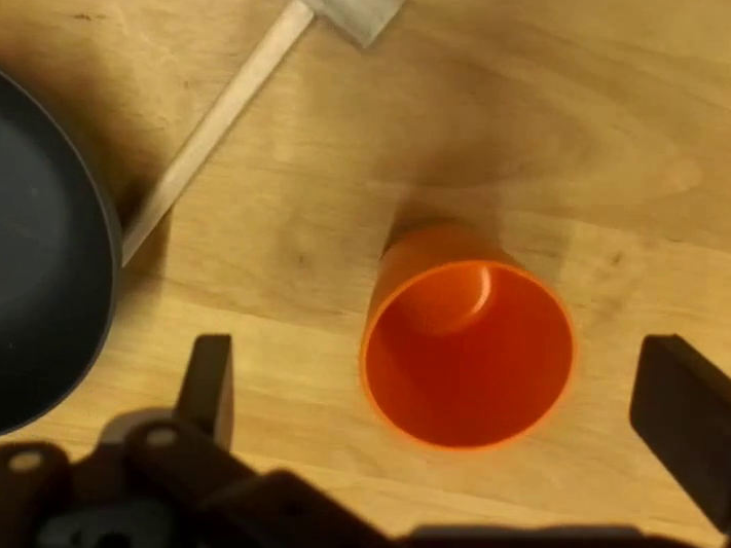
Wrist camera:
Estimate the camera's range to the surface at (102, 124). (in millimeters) About 323 mm.
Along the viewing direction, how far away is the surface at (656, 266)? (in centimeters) About 35.5 cm.
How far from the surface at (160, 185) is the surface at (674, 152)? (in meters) About 0.221 m.
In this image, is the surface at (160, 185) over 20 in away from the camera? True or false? False.
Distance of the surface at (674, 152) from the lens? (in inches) About 13.3 in.
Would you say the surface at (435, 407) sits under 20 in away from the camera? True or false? True.
